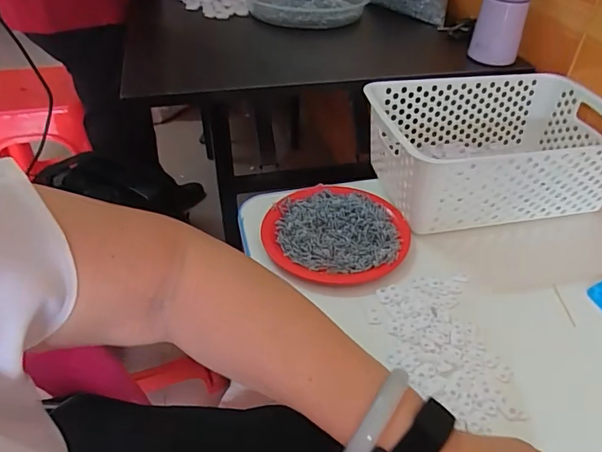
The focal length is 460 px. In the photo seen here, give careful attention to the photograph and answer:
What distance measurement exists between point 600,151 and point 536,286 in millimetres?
167

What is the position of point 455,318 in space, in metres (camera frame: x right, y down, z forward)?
(0.155, 0.092, 0.441)

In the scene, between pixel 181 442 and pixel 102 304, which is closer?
pixel 102 304

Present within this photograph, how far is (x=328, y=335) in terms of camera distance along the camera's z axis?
0.976 feet

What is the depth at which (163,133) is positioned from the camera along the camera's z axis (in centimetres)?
197.7

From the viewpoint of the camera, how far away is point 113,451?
0.450m

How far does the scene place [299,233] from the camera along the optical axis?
52.3cm

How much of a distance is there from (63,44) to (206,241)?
33.65 inches

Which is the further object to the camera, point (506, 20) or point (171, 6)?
point (171, 6)

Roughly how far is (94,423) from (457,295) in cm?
38.1

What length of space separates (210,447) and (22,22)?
80.5cm

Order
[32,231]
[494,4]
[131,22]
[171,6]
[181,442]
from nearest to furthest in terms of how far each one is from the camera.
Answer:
[32,231] < [181,442] < [494,4] < [131,22] < [171,6]

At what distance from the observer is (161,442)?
1.553ft

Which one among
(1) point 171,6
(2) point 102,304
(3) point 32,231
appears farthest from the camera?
(1) point 171,6

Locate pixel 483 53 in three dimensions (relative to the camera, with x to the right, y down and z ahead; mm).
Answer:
(289, -271, 706)

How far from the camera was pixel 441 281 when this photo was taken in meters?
0.476

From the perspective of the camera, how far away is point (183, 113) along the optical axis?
79.97 inches

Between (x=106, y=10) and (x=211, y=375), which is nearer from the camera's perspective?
(x=106, y=10)

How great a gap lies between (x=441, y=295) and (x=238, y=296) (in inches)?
9.75

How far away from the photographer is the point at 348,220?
0.538 m

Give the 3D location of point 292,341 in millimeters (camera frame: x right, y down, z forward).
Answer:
(-4, 75, 295)

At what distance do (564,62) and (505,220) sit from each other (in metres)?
0.285

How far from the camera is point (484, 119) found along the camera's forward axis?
66.0 cm
